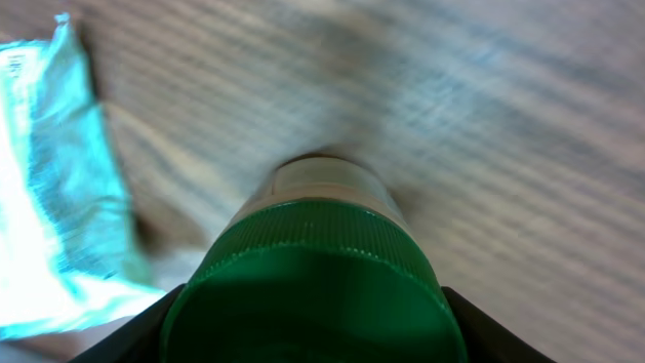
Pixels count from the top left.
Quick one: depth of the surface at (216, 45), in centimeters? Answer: 13.6 centimeters
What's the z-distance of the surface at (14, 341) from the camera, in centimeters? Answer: 18.2 centimeters
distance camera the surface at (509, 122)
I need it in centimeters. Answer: 13.4 centimeters
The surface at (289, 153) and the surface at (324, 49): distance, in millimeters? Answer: 45 millimeters
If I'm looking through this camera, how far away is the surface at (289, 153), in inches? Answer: 5.7 inches
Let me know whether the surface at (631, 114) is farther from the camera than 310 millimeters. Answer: Nope
